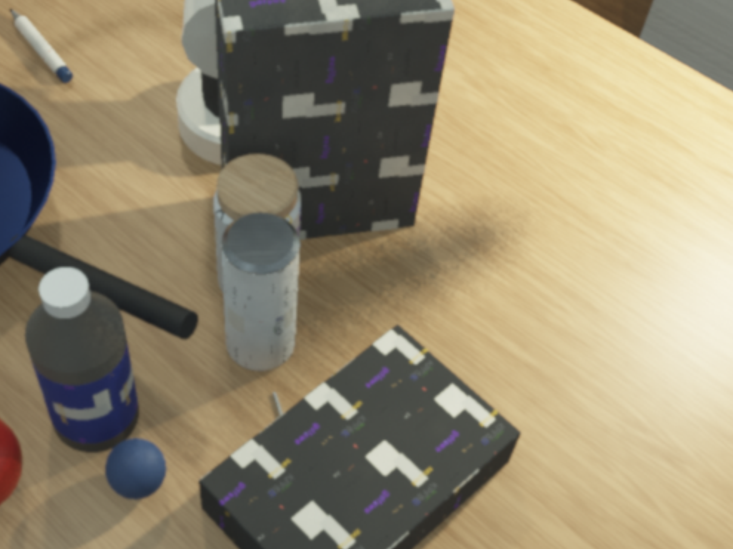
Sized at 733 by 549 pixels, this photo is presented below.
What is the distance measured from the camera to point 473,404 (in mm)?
781

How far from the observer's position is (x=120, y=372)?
2.392 feet

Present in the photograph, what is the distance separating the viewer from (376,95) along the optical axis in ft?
2.613

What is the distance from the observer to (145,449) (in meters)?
0.747

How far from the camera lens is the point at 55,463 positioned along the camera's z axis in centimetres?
77.8

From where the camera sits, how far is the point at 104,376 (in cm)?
71.3

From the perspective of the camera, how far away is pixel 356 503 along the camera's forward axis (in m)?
0.729

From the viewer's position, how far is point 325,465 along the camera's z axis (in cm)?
74.4

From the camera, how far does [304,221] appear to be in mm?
896
